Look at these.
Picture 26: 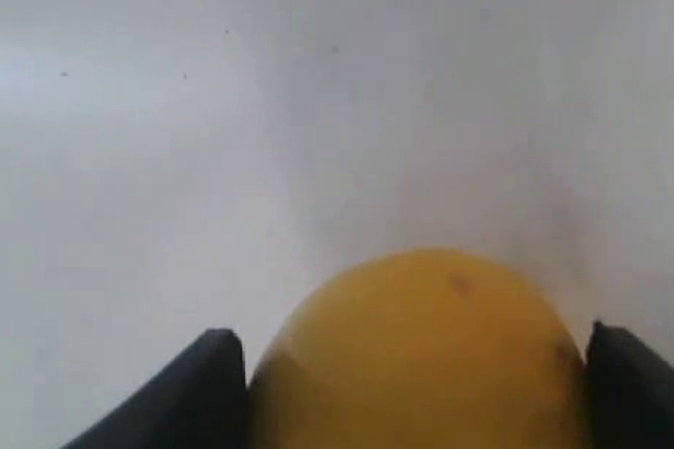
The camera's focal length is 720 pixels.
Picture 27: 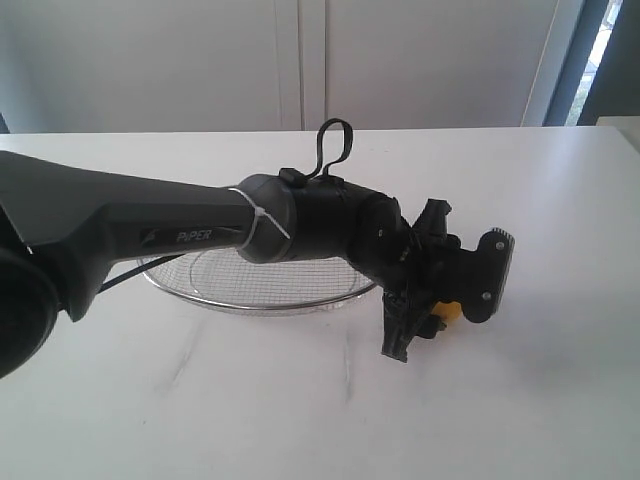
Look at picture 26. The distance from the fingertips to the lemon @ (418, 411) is two centimetres.
